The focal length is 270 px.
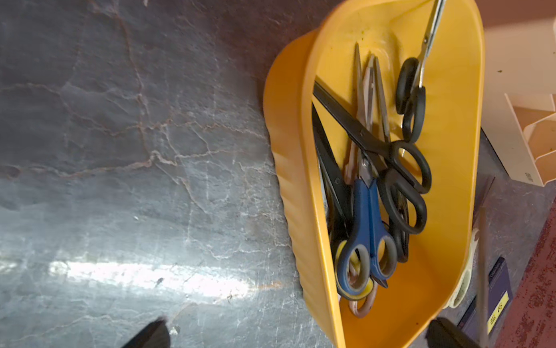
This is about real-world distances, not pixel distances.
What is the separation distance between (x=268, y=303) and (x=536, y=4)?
0.29 metres

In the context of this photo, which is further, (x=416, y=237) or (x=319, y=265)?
(x=416, y=237)

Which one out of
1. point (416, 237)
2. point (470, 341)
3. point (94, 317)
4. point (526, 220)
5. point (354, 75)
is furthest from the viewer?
point (526, 220)

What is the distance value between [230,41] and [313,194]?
9.8 cm

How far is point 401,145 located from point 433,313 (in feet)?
0.48

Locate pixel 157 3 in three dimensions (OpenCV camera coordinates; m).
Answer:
(-0.059, -0.079, 0.140)

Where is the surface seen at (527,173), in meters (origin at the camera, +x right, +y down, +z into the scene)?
(0.367, -0.001, 0.367)

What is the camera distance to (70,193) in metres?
0.14

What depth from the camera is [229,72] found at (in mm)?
164

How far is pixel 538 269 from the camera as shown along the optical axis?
61.6 cm

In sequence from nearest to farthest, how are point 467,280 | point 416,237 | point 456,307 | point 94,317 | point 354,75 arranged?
1. point 94,317
2. point 354,75
3. point 416,237
4. point 467,280
5. point 456,307

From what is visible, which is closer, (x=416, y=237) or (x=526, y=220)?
(x=416, y=237)

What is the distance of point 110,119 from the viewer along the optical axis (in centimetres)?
14.1

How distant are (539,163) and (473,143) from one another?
0.991 feet

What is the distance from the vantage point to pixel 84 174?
0.14m

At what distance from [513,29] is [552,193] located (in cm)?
61.6

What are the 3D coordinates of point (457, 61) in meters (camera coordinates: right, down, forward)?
(0.135, -0.079, 0.193)

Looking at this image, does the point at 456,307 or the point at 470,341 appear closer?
the point at 470,341

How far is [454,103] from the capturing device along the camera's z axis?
0.21m

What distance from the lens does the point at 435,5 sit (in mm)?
149

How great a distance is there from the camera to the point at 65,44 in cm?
12.7

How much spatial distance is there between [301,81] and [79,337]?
174mm

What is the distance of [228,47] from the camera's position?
16.1cm
